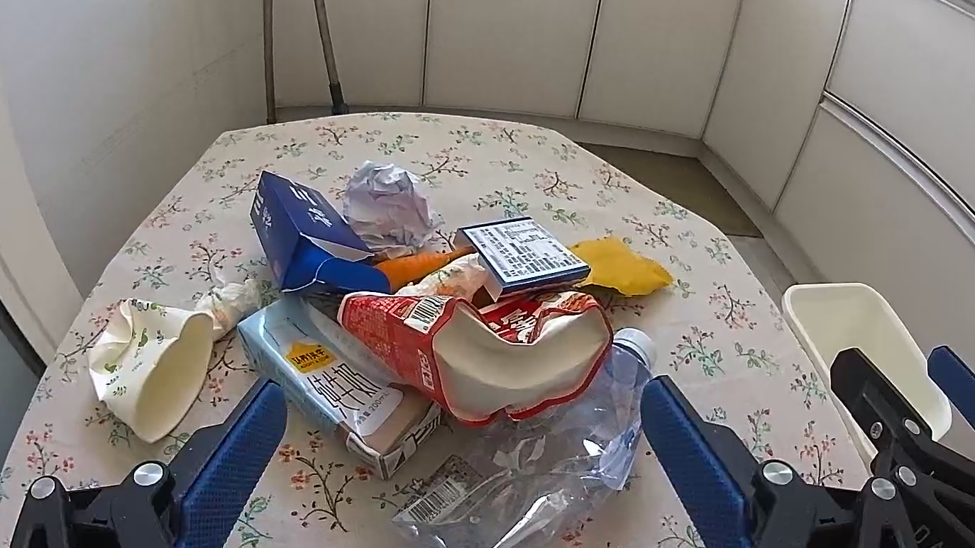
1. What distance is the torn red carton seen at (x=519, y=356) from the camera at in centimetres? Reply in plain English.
Around 17.4 cm.
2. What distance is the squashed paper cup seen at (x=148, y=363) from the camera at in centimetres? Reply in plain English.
Around 18.9 cm.
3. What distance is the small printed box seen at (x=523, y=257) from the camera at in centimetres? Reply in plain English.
Around 25.7 cm.
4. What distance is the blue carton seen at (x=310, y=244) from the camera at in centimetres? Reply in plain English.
Around 22.8 cm.
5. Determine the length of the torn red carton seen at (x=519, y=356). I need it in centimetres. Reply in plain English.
10.2 cm end to end.
